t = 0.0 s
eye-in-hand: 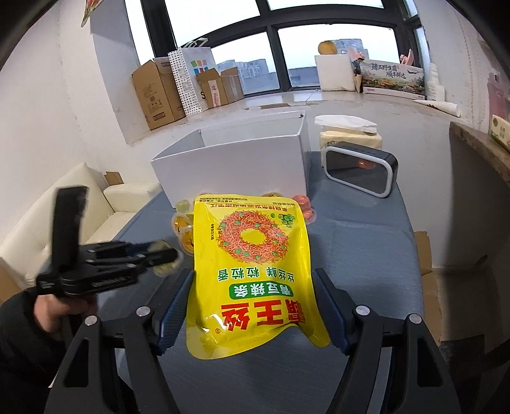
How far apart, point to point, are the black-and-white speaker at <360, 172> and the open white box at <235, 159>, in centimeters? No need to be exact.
21
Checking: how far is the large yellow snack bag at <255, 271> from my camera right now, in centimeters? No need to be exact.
11
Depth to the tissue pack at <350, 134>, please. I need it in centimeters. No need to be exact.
33
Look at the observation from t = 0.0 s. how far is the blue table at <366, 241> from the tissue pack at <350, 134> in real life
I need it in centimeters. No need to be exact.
23
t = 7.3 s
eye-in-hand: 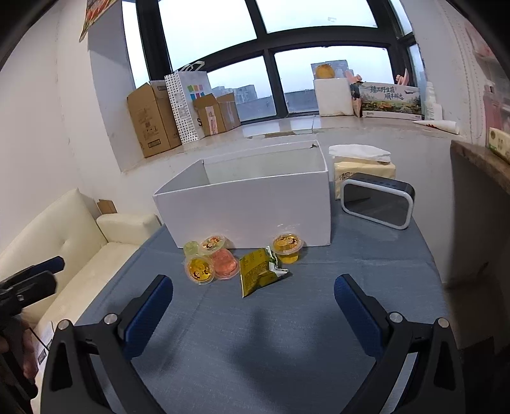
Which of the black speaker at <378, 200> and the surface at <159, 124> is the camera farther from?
surface at <159, 124>
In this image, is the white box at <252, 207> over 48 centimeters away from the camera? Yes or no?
No.
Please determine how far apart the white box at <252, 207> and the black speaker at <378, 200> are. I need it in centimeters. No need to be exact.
21
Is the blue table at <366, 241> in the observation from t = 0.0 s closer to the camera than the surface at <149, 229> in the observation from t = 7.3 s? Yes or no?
Yes.
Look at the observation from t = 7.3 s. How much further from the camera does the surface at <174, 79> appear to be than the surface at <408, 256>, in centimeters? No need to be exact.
50
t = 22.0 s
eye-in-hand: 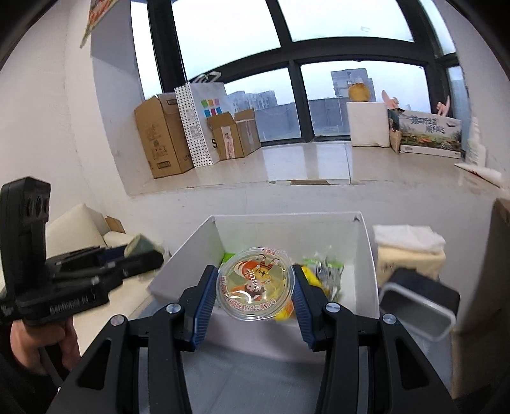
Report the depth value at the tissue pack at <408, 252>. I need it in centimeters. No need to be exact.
22
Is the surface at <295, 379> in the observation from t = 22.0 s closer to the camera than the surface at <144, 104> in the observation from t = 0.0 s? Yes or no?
Yes.
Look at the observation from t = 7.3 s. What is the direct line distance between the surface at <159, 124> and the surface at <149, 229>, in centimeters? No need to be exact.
52
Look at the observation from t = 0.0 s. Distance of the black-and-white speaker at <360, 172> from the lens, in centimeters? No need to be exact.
29
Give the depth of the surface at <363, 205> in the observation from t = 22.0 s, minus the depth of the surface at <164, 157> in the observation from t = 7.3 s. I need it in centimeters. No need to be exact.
-31
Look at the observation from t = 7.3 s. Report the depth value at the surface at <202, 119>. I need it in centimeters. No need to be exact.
87
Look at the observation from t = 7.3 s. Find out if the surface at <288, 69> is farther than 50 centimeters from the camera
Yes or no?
Yes.
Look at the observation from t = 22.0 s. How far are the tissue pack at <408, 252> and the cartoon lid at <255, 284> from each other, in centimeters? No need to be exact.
27
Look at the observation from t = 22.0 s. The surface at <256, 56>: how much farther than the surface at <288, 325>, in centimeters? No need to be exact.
56
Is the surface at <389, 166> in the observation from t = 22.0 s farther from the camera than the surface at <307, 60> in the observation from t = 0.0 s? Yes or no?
No.
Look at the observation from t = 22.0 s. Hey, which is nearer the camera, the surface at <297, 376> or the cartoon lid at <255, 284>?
cartoon lid at <255, 284>
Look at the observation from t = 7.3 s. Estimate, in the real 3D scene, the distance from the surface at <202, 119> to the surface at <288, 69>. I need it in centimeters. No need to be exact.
55
